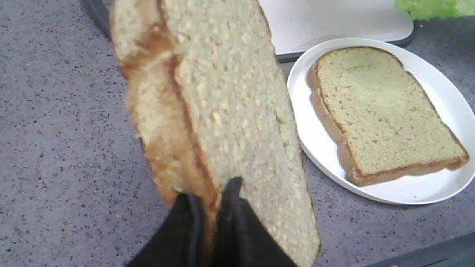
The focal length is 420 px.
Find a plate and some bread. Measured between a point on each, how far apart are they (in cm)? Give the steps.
Plate: pixel (433, 188), depth: about 36.3 cm
Bread: pixel (375, 110), depth: about 38.3 cm
Difference in the image plane: about 7.9 cm
Depth difference = 38.3 - 36.3 = 2.0 cm
Straight-line distance = sqrt(difference in the image plane^2 + depth difference^2) = sqrt(7.9^2 + 2.0^2) = 8.1 cm
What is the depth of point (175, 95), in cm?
11.5
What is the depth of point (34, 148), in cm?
33.5
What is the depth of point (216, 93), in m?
0.131
